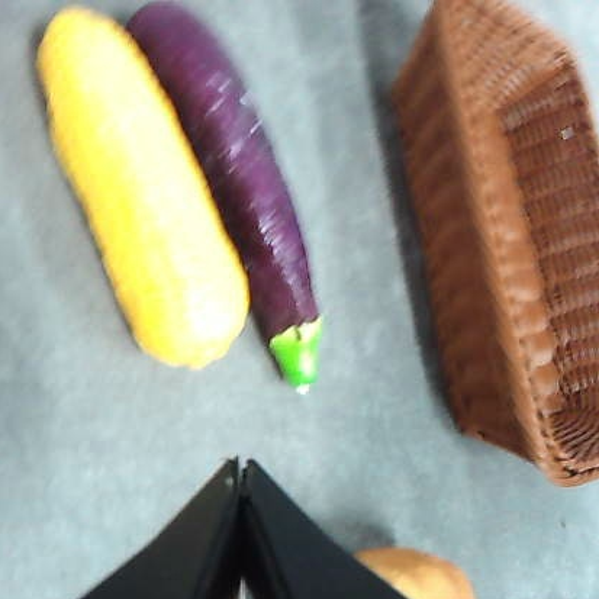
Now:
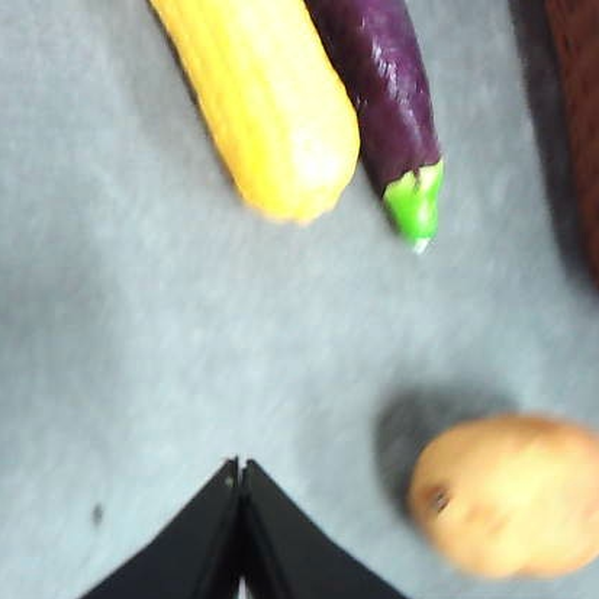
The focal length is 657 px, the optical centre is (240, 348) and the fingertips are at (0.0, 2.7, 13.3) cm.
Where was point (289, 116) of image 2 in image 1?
[184, 280]
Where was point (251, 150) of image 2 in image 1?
[149, 305]
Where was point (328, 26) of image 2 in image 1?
[223, 202]
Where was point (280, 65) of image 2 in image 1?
[179, 236]
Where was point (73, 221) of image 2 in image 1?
out of view
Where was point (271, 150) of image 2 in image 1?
[167, 307]
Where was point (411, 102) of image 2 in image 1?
[294, 267]
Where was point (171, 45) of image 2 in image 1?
[80, 210]
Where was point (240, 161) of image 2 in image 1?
[138, 314]
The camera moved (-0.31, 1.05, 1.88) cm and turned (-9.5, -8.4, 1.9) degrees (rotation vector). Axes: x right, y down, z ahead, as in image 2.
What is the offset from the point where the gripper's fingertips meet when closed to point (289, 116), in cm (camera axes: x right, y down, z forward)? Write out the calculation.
In image 1: (184, 280)
Lens distortion: small
Without the rotation = (184, 280) rotated by (9.5, 8.4, -1.9) degrees = (276, 167)
Disparity in y = 167 - 116 = 51 px
Pixels from centre = 167 - 348 = -181 px
Depth = (focal length * move down - pixels from centre * move ahead) / disparity = (657 * 1.05 - (-181) * 1.88) / 51 = (689.85 - (-340.28)) / 51 = 1030.13 / 51 = 20.2 cm
Right of the camera = (x - centre x) * depth / focal length = (289 - 240) * 20.2 / 657 = 1.5 cm
Down from the camera = (y - centre y) * depth / focal length = (116 - 348) * 20.2 / 657 = -7.1 cm
Offset = (right, down, depth) - fingertips = (1.5, -7.1, 20.2) - (0.0, 2.7, 13.3) = (1.5, -9.8, 6.9) cm
Between the fingers? no
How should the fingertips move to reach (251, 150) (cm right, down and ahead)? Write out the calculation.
In image 1: (149, 305)
Lens distortion: small
Without the rotation = (149, 305) rotated by (9.5, 8.4, -1.9) degrees = (242, 196)
Disparity in y = 196 - 150 = 46 px
Pixels from centre = 196 - 348 = -152 px
Depth = (focal length * move down - pixels from centre * move ahead) / disparity = (657 * 1.05 - (-152) * 1.88) / 46 = (689.85 - (-285.76)) / 46 = 975.61 / 46 = 21.2 cm
Right of the camera = (x - centre x) * depth / focal length = (251 - 240) * 21.2 / 657 = 0.4 cm
Down from the camera = (y - centre y) * depth / focal length = (150 - 348) * 21.2 / 657 = -6.4 cm
Offset = (right, down, depth) - fingertips = (0.4, -6.4, 21.2) - (0.0, 2.7, 13.3) = (0.4, -9.1, 7.9) cm
Between the fingers? no
